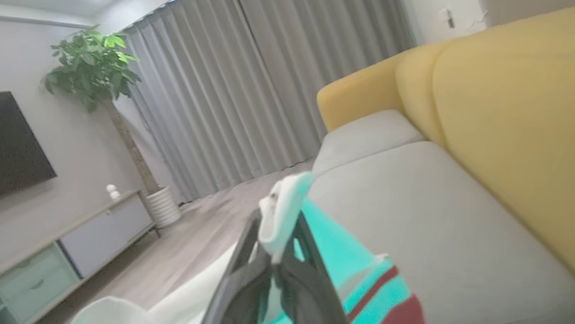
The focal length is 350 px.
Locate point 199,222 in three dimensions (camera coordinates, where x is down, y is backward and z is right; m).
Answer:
(0.542, -3.058, -0.789)

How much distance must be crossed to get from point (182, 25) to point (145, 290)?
2.75m

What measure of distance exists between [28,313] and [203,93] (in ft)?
8.57

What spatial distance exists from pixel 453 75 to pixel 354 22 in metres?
2.56

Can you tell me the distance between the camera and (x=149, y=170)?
3513mm

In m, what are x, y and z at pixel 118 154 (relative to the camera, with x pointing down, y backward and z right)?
(-0.074, -3.418, -1.675)

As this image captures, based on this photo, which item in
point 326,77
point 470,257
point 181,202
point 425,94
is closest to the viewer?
point 470,257

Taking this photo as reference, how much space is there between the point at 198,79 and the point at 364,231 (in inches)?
131.47

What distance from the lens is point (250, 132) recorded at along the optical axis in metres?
3.84

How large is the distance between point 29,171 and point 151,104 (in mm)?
1706

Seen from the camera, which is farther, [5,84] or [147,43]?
[147,43]

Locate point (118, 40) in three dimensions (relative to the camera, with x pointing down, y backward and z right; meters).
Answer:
(-1.111, -3.228, -1.557)

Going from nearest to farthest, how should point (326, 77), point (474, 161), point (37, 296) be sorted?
point (474, 161)
point (37, 296)
point (326, 77)

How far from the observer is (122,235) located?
268.4 centimetres

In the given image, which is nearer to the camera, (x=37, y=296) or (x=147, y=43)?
(x=37, y=296)

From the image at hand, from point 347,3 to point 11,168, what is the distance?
10.132 feet

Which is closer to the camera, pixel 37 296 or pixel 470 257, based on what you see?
pixel 470 257

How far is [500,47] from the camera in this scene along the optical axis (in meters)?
0.80

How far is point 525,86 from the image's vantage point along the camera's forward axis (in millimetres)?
623

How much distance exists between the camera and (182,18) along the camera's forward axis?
12.057 feet

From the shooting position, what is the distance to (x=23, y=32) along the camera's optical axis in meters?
2.92

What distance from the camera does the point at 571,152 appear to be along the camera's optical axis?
50.6 cm

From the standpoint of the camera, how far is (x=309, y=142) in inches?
147.56
